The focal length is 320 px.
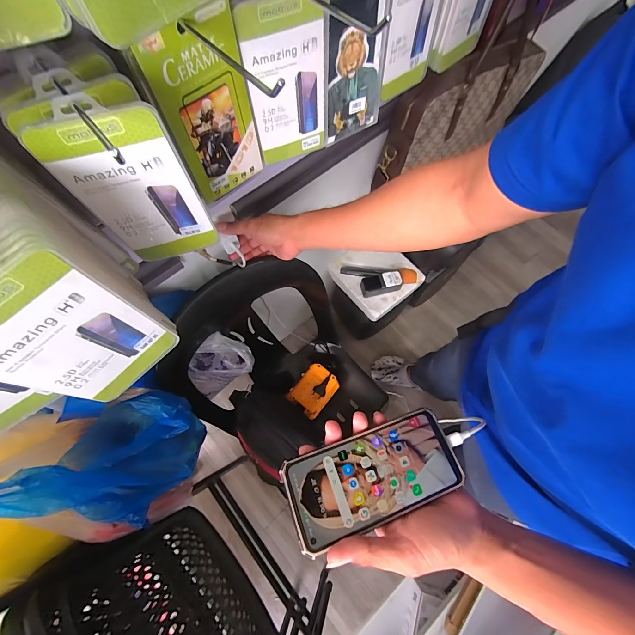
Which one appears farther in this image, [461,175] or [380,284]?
[380,284]

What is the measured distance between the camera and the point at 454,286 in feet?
4.619

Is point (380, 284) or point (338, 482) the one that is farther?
point (380, 284)

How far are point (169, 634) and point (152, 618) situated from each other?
1.59 inches

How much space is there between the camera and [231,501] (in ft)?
3.166

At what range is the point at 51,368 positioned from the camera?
23.7 centimetres

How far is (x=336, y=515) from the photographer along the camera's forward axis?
27.8 cm

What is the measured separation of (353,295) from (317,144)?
667mm

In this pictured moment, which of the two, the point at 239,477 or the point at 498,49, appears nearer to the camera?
the point at 498,49

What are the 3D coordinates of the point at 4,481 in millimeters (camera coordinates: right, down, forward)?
(-340, 179, 343)

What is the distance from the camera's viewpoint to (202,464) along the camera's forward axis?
1.183 m

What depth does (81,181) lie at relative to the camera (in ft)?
0.817

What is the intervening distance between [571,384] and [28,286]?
1.225ft

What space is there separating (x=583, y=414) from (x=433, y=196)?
251 millimetres

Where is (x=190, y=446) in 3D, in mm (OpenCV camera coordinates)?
(-220, 224, 548)

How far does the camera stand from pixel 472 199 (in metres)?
0.325

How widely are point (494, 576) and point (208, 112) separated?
491mm

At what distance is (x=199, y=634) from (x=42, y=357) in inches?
26.84

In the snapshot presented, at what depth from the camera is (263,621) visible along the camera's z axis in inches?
28.31

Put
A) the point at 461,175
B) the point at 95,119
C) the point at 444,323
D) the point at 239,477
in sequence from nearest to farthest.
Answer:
1. the point at 95,119
2. the point at 461,175
3. the point at 239,477
4. the point at 444,323

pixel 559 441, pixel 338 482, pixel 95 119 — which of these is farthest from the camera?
pixel 338 482

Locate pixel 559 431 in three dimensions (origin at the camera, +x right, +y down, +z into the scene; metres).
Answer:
(0.187, 0.088, 0.243)

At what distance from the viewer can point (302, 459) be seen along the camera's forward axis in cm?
29.2
